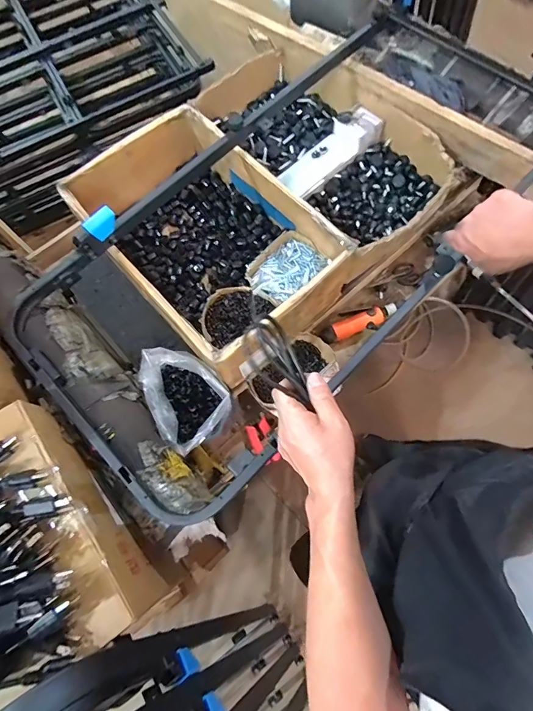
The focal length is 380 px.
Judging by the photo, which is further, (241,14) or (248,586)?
(248,586)

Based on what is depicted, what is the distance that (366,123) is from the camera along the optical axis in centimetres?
87.7

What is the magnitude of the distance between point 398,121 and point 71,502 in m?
0.98

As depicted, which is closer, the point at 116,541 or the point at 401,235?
the point at 116,541

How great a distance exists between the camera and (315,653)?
0.36 meters

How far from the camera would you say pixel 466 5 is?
1160 mm

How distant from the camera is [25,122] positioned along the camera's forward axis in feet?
5.77

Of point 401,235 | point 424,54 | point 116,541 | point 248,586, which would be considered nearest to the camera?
point 116,541

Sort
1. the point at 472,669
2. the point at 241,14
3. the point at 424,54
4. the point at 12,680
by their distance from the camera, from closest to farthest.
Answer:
1. the point at 472,669
2. the point at 12,680
3. the point at 424,54
4. the point at 241,14

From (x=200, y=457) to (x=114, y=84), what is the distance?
1894mm

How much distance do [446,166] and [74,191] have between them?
79.5 centimetres

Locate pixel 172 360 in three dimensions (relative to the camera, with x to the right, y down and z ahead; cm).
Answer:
(-16.6, 0.8, 67.3)

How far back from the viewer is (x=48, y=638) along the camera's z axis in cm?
43.1

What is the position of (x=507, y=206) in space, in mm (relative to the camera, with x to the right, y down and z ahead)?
(292, -180, 460)

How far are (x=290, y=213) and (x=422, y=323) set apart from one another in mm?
885

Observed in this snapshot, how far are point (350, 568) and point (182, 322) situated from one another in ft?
1.47

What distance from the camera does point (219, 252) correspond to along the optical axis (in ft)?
2.90

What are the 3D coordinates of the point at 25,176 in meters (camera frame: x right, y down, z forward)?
(-0.941, -0.700, 1.489)

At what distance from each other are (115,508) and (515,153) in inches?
39.31

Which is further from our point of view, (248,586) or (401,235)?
(248,586)

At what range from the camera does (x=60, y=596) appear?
446 millimetres

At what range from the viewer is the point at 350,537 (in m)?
0.41

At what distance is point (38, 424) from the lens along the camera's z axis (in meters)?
0.55
